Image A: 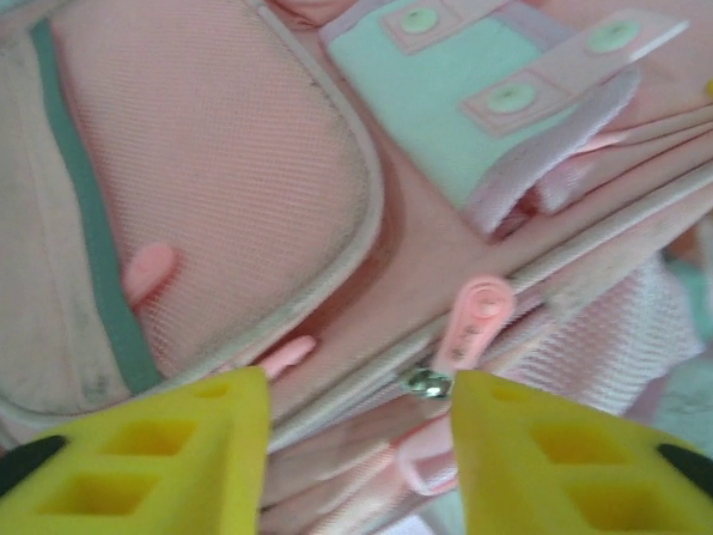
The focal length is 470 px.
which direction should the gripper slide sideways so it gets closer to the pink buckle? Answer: right
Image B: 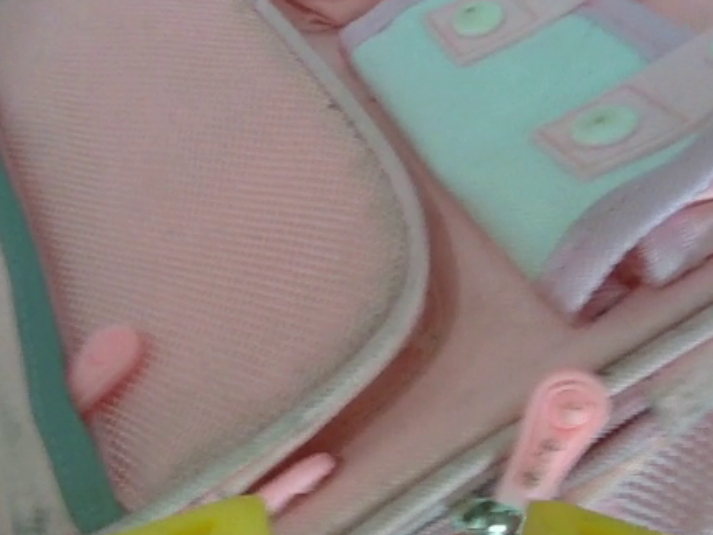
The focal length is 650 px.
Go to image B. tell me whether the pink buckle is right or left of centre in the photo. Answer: right
